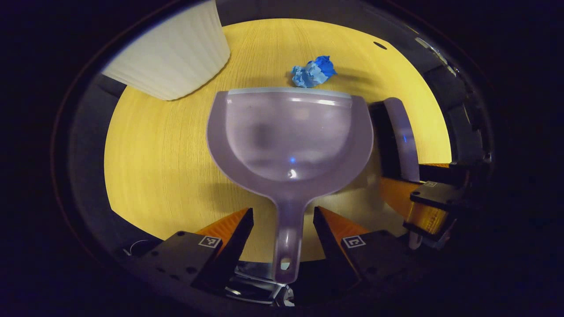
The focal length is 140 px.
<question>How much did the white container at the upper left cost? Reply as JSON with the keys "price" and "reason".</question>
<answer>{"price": null, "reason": "The photo can't show what the container cost."}</answer>
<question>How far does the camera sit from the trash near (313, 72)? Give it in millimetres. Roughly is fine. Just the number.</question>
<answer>159</answer>
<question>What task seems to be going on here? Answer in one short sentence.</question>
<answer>The robot seems to be cleaning up a crumpled blue scrap with a dustpan.</answer>
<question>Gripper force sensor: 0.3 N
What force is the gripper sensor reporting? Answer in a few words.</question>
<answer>It reads 0.3 N.</answer>
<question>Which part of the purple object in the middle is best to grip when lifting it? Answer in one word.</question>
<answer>Handle</answer>
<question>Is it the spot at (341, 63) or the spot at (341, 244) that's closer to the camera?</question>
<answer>spot at (341, 244)</answer>
